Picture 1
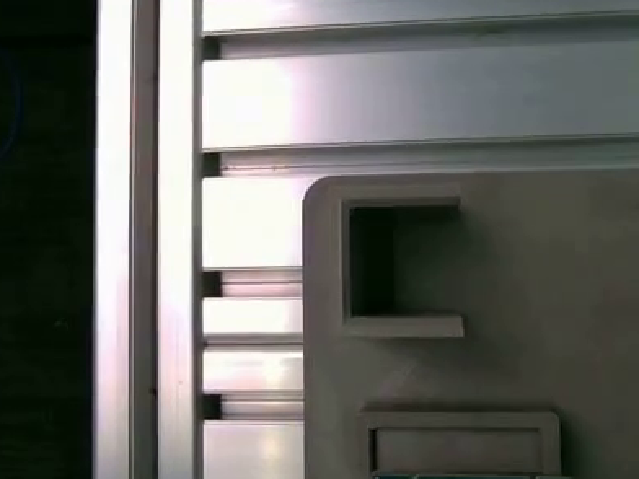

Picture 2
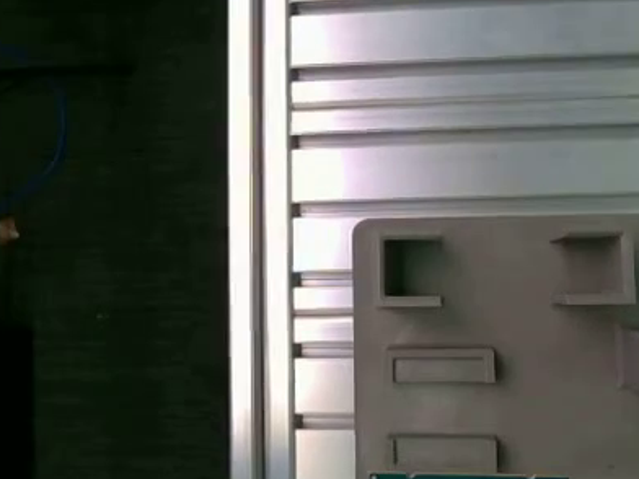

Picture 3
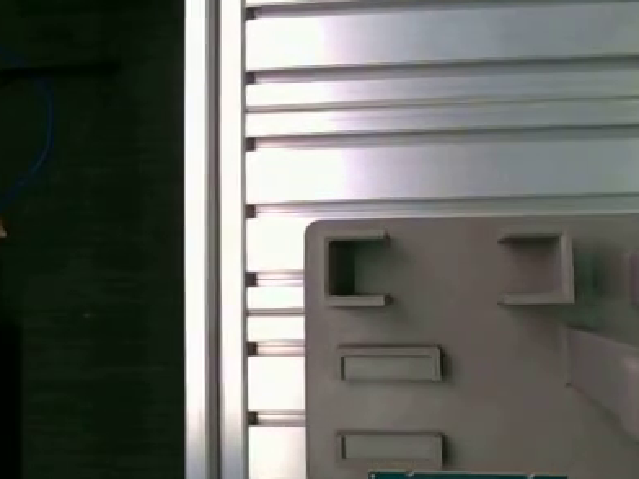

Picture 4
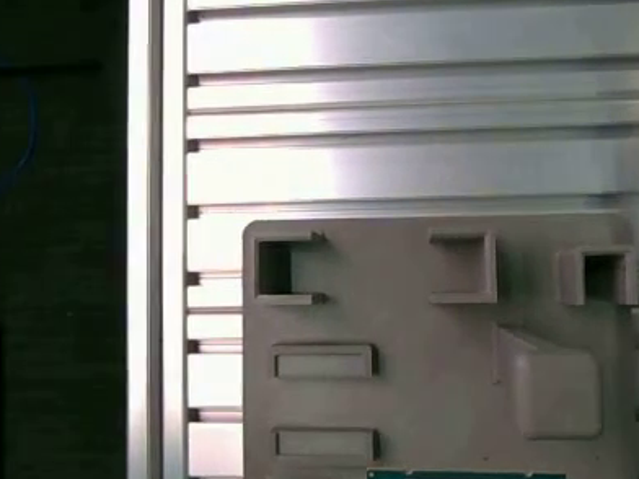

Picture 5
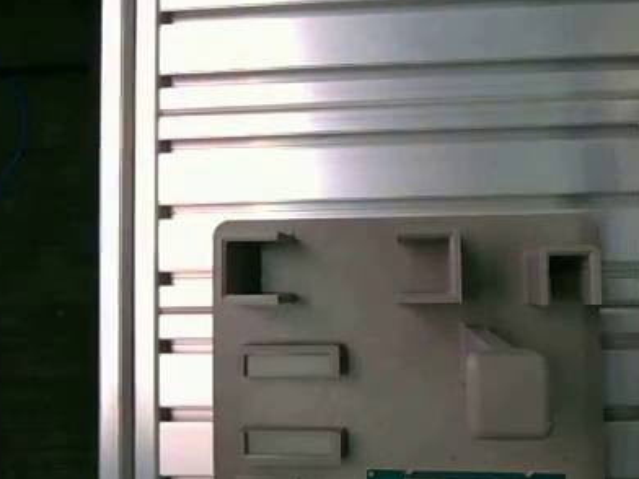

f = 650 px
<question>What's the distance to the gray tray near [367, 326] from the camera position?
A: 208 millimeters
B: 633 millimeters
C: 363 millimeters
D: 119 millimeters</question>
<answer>C: 363 millimeters</answer>
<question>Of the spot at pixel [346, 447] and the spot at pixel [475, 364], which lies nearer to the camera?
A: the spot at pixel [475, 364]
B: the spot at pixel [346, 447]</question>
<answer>A: the spot at pixel [475, 364]</answer>
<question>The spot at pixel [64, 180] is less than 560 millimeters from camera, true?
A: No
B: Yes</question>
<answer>A: No</answer>
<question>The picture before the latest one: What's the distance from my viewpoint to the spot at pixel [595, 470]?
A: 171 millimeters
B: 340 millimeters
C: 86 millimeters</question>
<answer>B: 340 millimeters</answer>
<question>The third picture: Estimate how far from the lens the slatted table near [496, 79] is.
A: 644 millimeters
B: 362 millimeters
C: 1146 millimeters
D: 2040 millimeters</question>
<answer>B: 362 millimeters</answer>
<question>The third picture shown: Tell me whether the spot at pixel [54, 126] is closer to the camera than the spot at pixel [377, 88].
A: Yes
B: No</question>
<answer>B: No</answer>
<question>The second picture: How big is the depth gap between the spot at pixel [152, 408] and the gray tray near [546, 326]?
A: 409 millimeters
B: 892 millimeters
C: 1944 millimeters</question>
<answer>B: 892 millimeters</answer>
